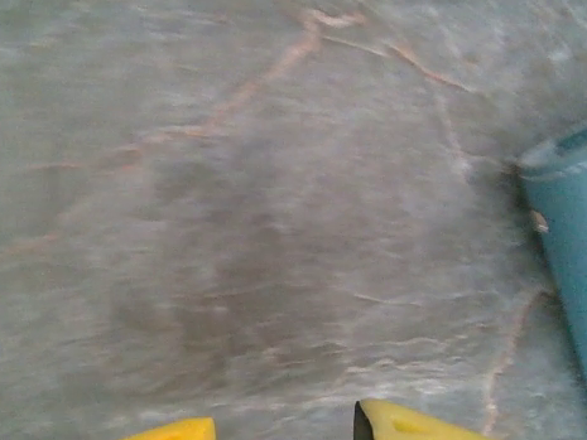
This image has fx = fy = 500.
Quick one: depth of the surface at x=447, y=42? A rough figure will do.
Around 13 centimetres.
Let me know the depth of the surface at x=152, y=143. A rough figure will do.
Close to 12 centimetres.
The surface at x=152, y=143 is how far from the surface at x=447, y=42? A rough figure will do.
About 8 centimetres, straight-line.
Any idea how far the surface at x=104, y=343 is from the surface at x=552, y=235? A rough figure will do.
approx 11 centimetres
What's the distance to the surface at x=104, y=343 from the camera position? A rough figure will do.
I'd estimate 12 centimetres.
